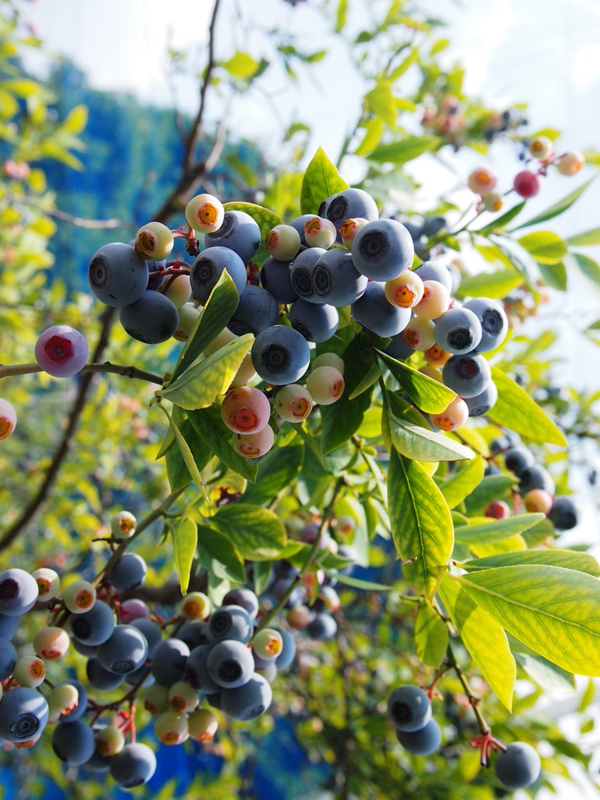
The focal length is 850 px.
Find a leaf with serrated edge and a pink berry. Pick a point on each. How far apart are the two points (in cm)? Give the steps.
Leaf with serrated edge: pixel (419, 523), depth ~ 21.2 cm
Pink berry: pixel (61, 351), depth ~ 20.1 cm
Gap in the image plane ~ 9.5 cm
Depth gap = 21.2 - 20.1 = 1.1 cm
Straight-line distance = sqrt(gap in the image plane**2 + depth gap**2) = sqrt(9.5**2 + 1.1**2) = 9.6 cm
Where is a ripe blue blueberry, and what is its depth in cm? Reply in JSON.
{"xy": [383, 249], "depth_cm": 19.4}
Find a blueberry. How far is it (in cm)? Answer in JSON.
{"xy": [117, 275], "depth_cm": 20.3}
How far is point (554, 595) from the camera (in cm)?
20.3
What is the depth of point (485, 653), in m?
0.213
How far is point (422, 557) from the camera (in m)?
0.212
